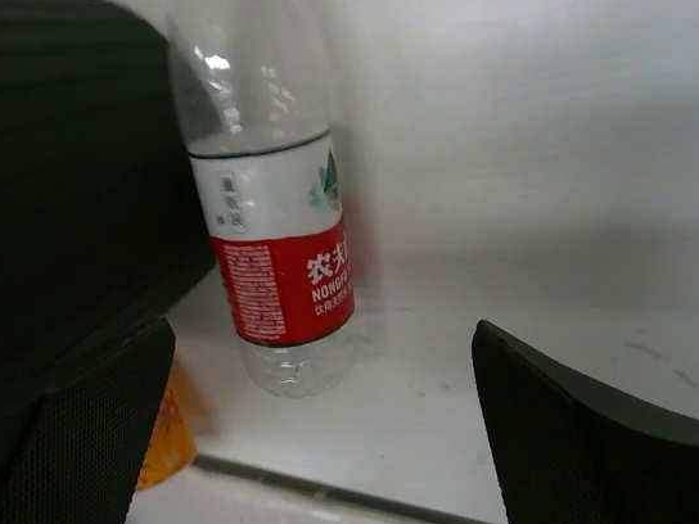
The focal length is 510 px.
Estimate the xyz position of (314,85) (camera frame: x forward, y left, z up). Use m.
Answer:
(0.233, 0.016, 0.081)

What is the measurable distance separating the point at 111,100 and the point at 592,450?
0.716 feet

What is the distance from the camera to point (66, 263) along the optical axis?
186mm

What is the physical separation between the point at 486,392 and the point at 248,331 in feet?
0.43

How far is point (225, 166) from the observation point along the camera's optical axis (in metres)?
0.20

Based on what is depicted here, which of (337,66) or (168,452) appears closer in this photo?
(337,66)

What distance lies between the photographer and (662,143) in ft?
0.62

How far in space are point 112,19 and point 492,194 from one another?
7.93 inches

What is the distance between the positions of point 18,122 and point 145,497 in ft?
1.43

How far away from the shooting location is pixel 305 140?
0.21 metres

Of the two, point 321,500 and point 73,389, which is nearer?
point 73,389

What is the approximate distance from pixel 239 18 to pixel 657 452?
24.3 centimetres

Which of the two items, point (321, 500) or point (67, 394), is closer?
point (67, 394)

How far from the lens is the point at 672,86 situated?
181 mm

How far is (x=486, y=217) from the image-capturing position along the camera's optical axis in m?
0.23

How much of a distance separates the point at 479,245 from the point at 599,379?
0.09m

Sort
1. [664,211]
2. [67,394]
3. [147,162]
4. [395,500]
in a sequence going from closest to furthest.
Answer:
[67,394]
[664,211]
[147,162]
[395,500]

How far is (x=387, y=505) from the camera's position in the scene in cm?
34.8

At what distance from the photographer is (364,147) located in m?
0.24

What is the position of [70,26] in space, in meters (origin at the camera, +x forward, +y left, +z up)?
(0.223, 0.125, 0.105)

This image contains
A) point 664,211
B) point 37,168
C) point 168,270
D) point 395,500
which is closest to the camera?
point 37,168

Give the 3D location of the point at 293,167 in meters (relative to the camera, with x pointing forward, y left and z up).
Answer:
(0.206, 0.023, 0.038)

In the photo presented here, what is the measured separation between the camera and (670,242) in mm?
203
